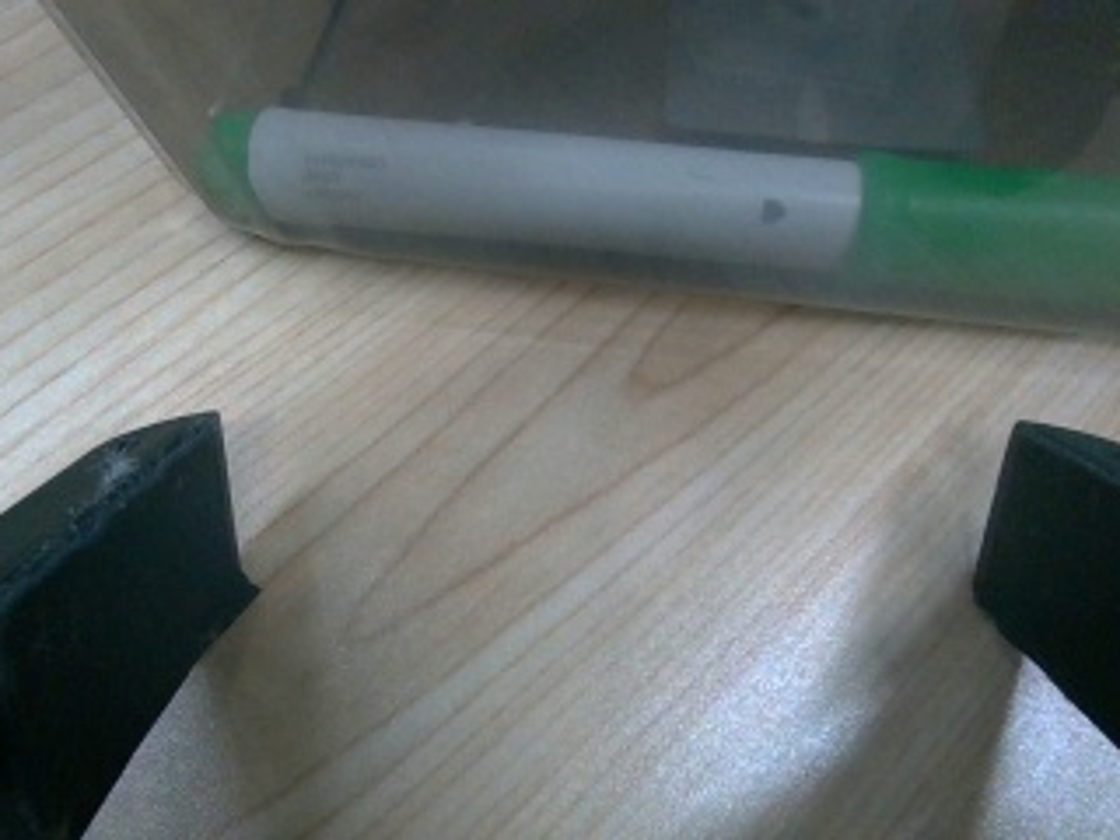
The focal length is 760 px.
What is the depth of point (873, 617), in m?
0.097
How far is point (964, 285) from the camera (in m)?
0.104
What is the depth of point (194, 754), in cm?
8.9
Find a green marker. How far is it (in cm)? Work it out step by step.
Position in the image: (883, 218)
Edge pixels: (709, 261), (719, 153)
Span in the image = sqrt((719 - 709)**2 + (261 - 153)**2) = 108 px
Actual span ~ 1.4 cm
Depth = focal length * actual span / span in the image = 760 * 1.4 / 108 = 9.9 cm
